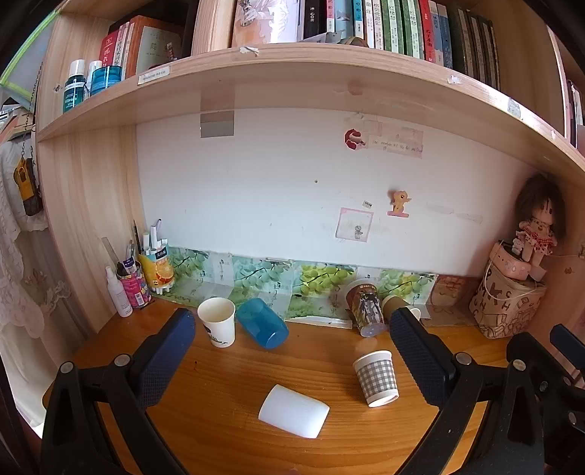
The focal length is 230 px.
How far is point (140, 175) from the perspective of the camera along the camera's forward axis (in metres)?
0.511

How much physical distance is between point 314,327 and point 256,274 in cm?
19.9

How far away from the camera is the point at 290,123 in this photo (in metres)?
0.425

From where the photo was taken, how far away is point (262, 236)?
536 millimetres

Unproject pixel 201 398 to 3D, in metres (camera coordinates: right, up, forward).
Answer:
(-0.153, -0.272, 0.303)

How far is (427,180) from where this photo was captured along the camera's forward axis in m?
0.425

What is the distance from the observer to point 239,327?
473mm

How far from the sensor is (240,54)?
0.134 m

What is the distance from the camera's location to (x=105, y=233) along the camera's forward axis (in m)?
0.413

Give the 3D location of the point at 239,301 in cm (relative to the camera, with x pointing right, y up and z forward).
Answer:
(-13.0, -15.9, 55.1)

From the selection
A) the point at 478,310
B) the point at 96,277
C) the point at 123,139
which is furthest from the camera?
the point at 478,310

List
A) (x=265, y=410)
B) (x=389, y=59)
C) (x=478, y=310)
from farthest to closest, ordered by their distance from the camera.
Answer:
1. (x=478, y=310)
2. (x=265, y=410)
3. (x=389, y=59)

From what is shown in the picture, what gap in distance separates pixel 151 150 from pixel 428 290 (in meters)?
0.798

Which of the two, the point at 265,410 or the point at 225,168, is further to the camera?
the point at 225,168

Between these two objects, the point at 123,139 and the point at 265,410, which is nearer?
the point at 265,410

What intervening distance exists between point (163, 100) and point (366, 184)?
0.396 metres

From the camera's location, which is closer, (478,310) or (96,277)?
(96,277)

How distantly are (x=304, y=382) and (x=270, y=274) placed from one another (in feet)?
0.927

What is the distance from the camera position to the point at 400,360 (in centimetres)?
39.0

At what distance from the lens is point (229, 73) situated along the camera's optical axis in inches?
6.31

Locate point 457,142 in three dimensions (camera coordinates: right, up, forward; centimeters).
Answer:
(35.4, 20.7, 37.5)

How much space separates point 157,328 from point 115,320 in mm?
132

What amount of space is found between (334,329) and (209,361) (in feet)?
0.894
